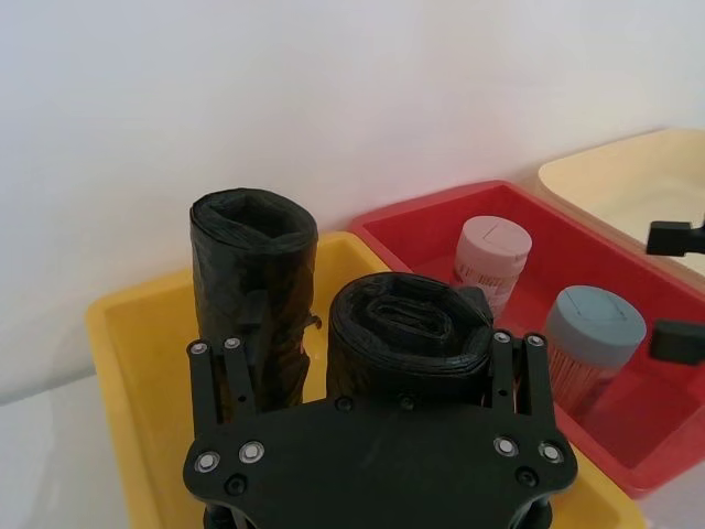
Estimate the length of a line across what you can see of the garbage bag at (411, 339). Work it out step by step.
Physical size ~ 5.3 cm
Edges: (328, 332), (489, 347)
Size in the image = sqrt((489 - 328)**2 + (347 - 332)**2) = 162 px
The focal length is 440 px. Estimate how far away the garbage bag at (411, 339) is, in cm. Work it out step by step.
Depth = focal length * physical size / size in the image = 440 * 5.3 / 162 = 14.4 cm
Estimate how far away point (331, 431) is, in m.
0.114
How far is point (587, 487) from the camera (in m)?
0.192
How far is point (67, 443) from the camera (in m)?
0.252
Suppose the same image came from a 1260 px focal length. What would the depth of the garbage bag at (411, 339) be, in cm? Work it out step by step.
Depth = focal length * physical size / size in the image = 1260 * 5.3 / 162 = 41.2 cm
